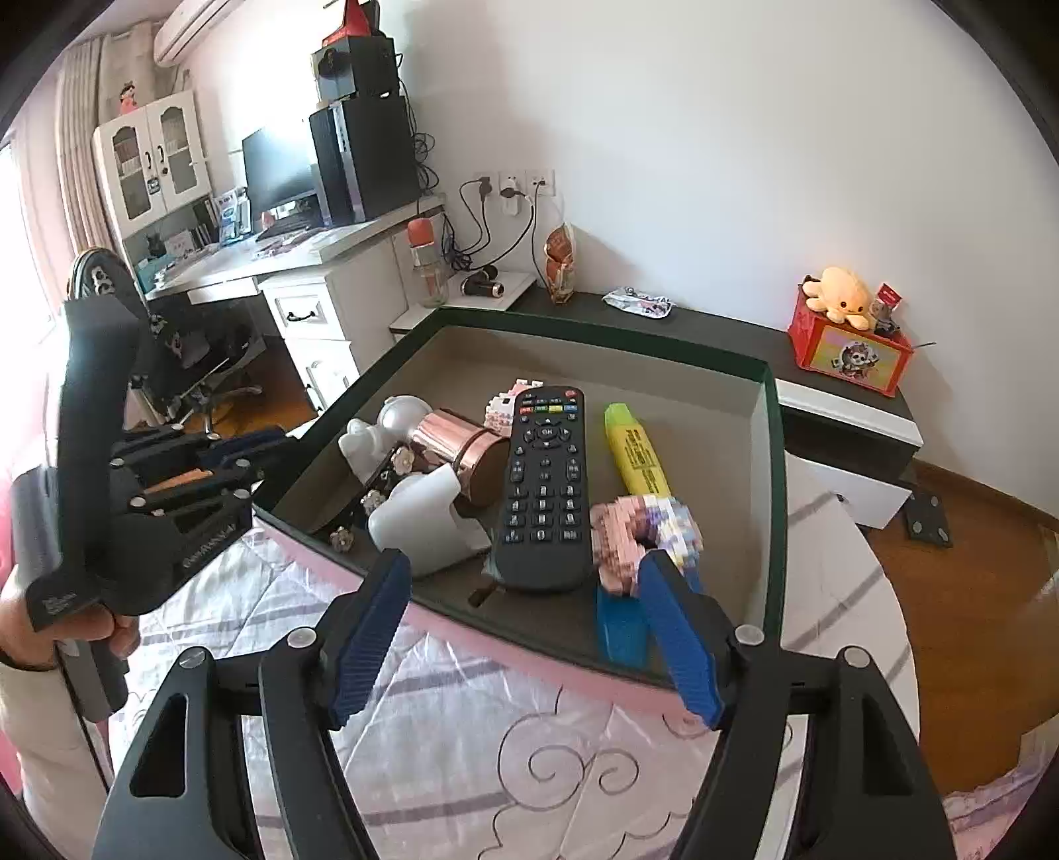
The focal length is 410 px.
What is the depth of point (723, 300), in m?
1.028
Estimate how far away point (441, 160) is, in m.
1.019
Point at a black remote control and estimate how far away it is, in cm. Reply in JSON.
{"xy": [542, 544], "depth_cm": 17.8}
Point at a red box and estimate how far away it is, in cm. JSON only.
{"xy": [866, 359], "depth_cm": 74.2}
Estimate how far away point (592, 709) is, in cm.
16.5
